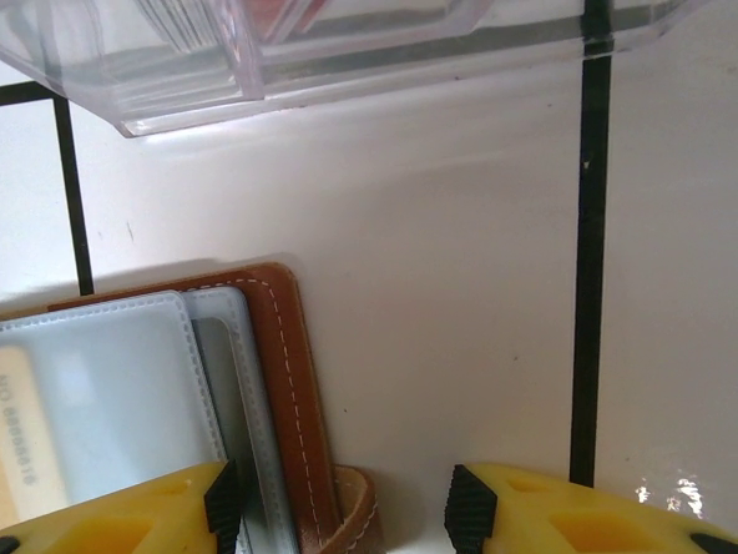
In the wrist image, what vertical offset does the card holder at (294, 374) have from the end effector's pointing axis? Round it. In the gripper's frame, the card holder at (294, 374)'s up/down displacement from the approach line is 0.02 m up.
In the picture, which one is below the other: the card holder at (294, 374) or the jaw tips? In the picture, the jaw tips are below the card holder at (294, 374).
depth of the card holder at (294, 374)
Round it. The distance between the lens and the card holder at (294, 374) is 0.09 m.
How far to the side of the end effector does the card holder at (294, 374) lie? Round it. To be in line with the card holder at (294, 374), the fingertips should slide 0.01 m left.
